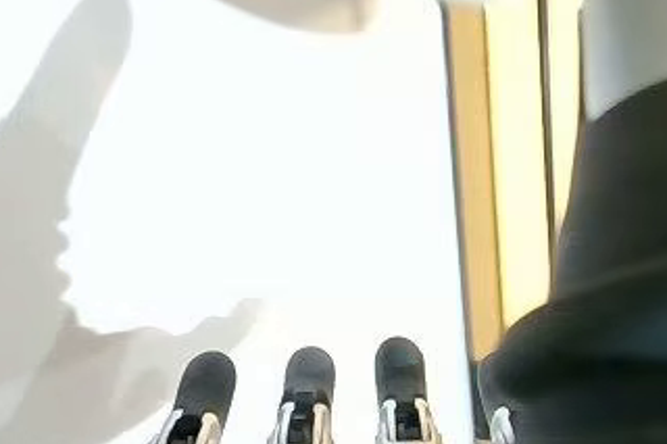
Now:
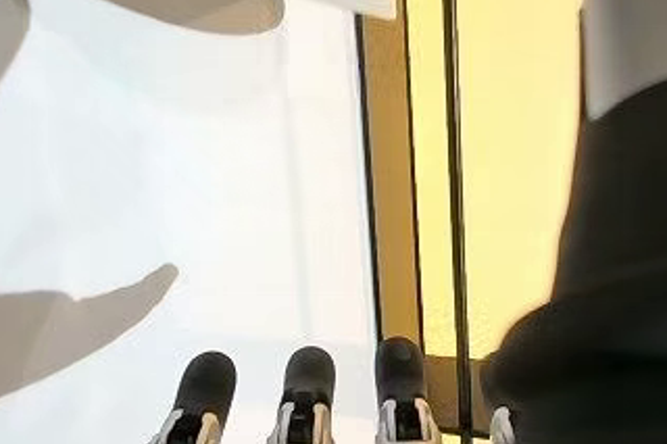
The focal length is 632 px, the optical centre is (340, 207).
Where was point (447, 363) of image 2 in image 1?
hidden
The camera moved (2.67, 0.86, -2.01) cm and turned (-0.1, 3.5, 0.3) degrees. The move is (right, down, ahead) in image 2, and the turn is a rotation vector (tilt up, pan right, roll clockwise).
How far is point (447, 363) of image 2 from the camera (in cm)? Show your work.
Match in image 1: hidden, so can't triangulate
Depth ~ 54.5 cm
